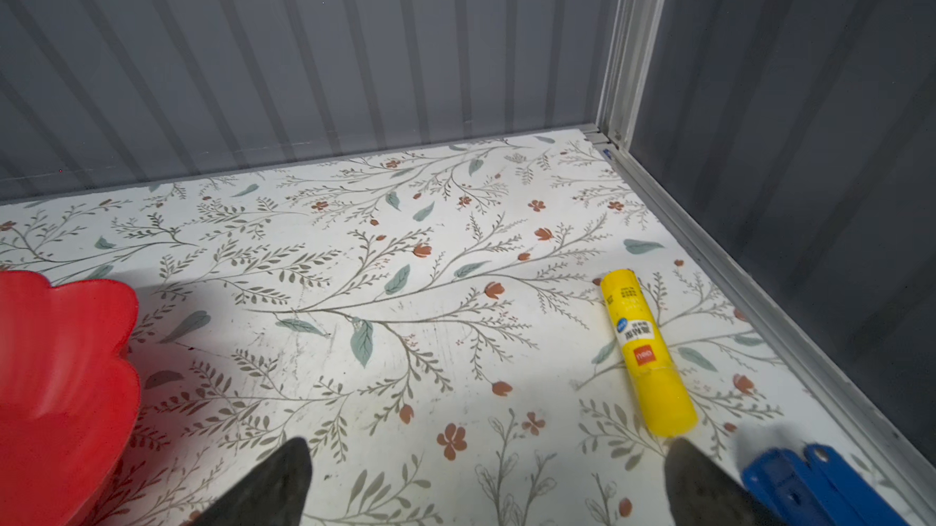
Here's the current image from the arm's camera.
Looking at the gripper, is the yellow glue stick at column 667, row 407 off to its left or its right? right
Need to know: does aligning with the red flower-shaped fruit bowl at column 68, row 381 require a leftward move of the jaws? yep
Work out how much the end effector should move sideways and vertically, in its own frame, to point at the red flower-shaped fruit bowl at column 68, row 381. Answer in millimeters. 246 mm left, then 68 mm down
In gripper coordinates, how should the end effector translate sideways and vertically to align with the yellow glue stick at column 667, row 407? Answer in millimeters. 94 mm right, then 61 mm down
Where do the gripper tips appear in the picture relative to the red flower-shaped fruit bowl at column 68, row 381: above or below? below
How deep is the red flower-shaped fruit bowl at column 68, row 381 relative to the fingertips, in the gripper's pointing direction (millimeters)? 96 mm
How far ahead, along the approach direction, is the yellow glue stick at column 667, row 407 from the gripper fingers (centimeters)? 6.9 cm
